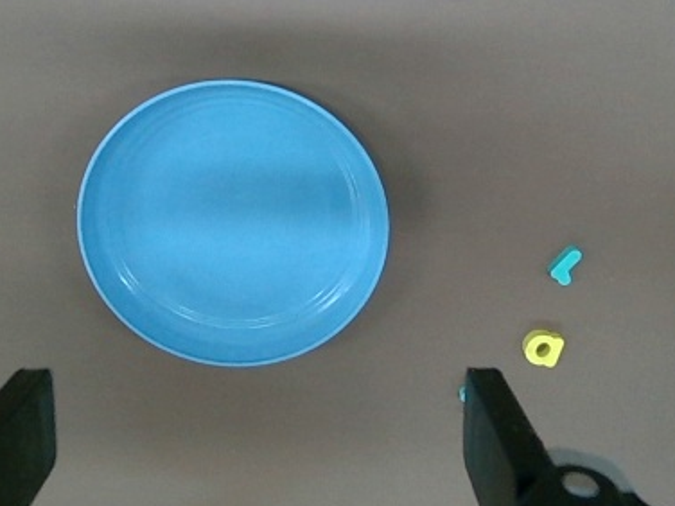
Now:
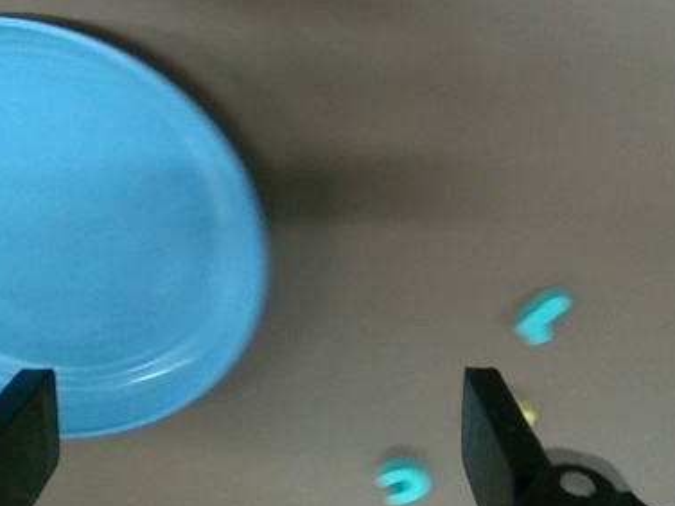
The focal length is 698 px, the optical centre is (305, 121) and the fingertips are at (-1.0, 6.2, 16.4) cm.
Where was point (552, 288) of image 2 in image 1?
[571, 245]
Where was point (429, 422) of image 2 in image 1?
[493, 349]
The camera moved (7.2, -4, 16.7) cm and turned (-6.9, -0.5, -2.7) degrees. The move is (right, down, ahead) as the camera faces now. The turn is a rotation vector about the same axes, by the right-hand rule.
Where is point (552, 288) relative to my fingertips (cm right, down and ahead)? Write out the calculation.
In image 1: (571, 245)
Lens distortion: small
With the camera's turn undone = (571, 245) rotated by (6.9, 0.5, 2.7) degrees = (570, 172)
Disparity in y = 172 − 288 = -116 px
Pixels from centre = 172 − 121 = 51 px
Depth = (focal length × move down − pixels from centre × move ahead) ÷ disparity = (698 × (-4) − 51 × 16.7) ÷ (-116) = (-2792 − 851.7) ÷ (-116) = -3643.7 ÷ (-116) = 31.4 cm
Right of the camera = (x − centre x) × depth ÷ focal length = (552 − 305) × 31.4 ÷ 698 = 11.1 cm
Down from the camera = (y − centre y) × depth ÷ focal length = (288 − 121) × 31.4 ÷ 698 = 7.5 cm
From the fingertips = (right, down, depth) − fingertips = (11.1, 7.5, 31.4) − (-1.0, 6.2, 16.4) = (12.1, 1.3, 15.0) cm
If I closed now, would that point be between the fingertips? no
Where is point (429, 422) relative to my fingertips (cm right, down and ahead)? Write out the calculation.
In image 1: (493, 349)
Lens distortion: small
With the camera's turn undone = (493, 349) rotated by (6.9, 0.5, 2.7) degrees = (485, 268)
Disparity in y = 268 − 422 = -154 px
Pixels from centre = 268 − 121 = 147 px
Depth = (focal length × move down − pixels from centre × move ahead) ÷ disparity = (698 × (-4) − 147 × 16.7) ÷ (-154) = (-2792 − 2454.9) ÷ (-154) = -5246.9 ÷ (-154) = 34.1 cm
Right of the camera ≈ 6.1 cm
Down from the camera ≈ 14.8 cm
From the fingertips = (right, down, depth) − fingertips = (6.1, 14.8, 34.1) − (-1.0, 6.2, 16.4) = (7.1, 8.6, 17.7) cm
If I closed now, would that point be between the fingertips? no
